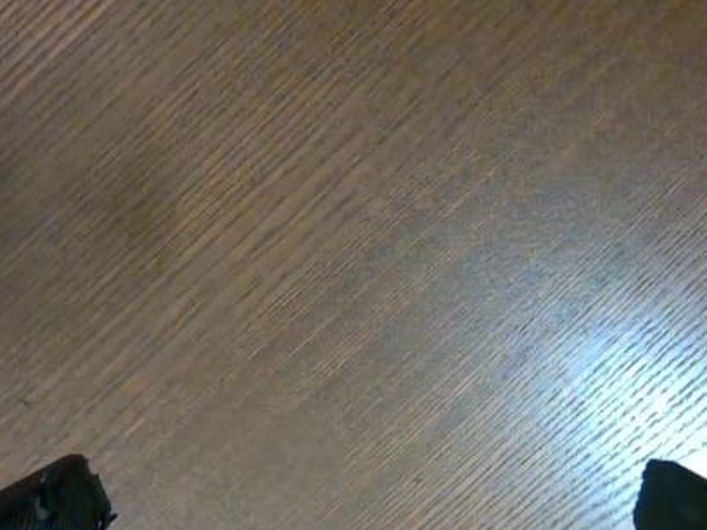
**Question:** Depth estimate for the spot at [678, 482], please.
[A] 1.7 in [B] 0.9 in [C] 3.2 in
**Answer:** [C] 3.2 in

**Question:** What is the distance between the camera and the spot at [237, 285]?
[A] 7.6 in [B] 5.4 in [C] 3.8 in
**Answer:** [A] 7.6 in

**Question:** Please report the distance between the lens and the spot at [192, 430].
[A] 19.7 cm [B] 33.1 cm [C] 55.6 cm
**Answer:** [A] 19.7 cm

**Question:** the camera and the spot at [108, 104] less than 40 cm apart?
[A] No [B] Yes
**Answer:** [B] Yes

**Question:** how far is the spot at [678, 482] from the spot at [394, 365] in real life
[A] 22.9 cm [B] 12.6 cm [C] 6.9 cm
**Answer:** [B] 12.6 cm

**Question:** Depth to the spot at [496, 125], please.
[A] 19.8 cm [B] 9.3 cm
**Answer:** [A] 19.8 cm

